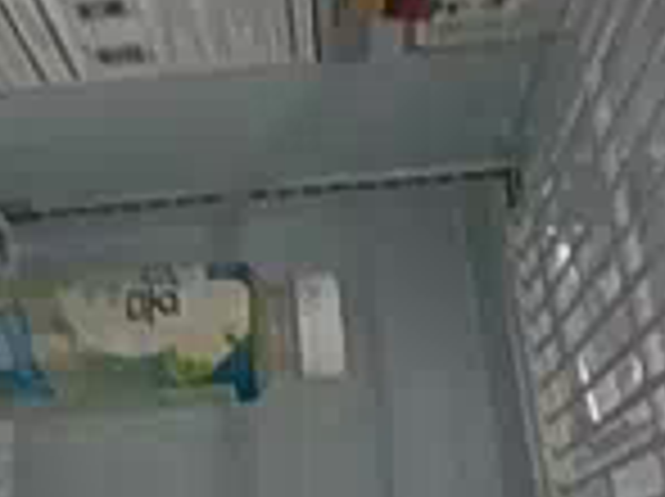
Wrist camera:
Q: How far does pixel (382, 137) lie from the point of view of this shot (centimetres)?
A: Roughly 48.6 centimetres.
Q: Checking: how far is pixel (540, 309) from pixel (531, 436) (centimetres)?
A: Around 6.7 centimetres, point to point.
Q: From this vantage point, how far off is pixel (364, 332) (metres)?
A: Its depth is about 0.538 metres.
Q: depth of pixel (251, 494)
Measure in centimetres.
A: It's roughly 51.6 centimetres from the lens.
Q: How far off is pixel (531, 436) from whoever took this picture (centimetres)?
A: 51.5 centimetres from the camera.
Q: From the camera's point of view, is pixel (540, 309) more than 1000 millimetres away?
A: no
